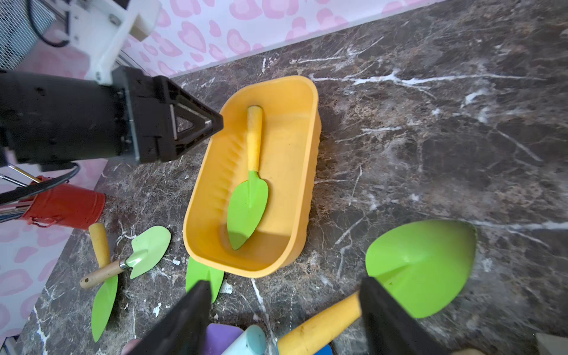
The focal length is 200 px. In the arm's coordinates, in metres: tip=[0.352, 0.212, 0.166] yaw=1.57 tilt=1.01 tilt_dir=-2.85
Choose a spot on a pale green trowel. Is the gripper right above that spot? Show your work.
Pale green trowel: at (147, 248)
Going straight down, the gripper lands at: (341, 290)
Error right in the picture ≈ -0.341 m
Error up in the picture ≈ 0.061 m
Picture right, in the arm's axes = (cos(yaw), sin(yaw)) = (cos(1.57), sin(1.57)) = (0.001, 1.000)
Picture up, in the arm's axes = (-sin(yaw), cos(yaw)) = (-1.000, 0.001)
Move = error right × picture right + error up × picture up = -0.341 × (0.001, 1.000) + 0.061 × (-1.000, 0.001) = (-0.061, -0.341) m
New position = tip + move = (0.352, 0.212) + (-0.061, -0.341) = (0.291, -0.129) m
Length of the move = √((-0.061)² + (-0.341)²) = 0.346 m
Lined up (within 0.02 m)? 0.346 ≥ 0.02, so no
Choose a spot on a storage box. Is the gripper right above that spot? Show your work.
Storage box: at (285, 144)
Going straight down, the gripper lands at: (341, 290)
Error right in the picture ≈ -0.060 m
Error up in the picture ≈ 0.193 m
Picture right, in the arm's axes = (cos(yaw), sin(yaw)) = (cos(1.57), sin(1.57)) = (0.001, 1.000)
Picture up, in the arm's axes = (-sin(yaw), cos(yaw)) = (-1.000, 0.001)
Move = error right × picture right + error up × picture up = -0.060 × (0.001, 1.000) + 0.193 × (-1.000, 0.001) = (-0.193, -0.060) m
New position = tip + move = (0.352, 0.212) + (-0.193, -0.060) = (0.159, 0.152) m
Length of the move = √((-0.193)² + (-0.060)²) = 0.202 m
Lined up (within 0.02 m)? 0.202 ≥ 0.02, so no
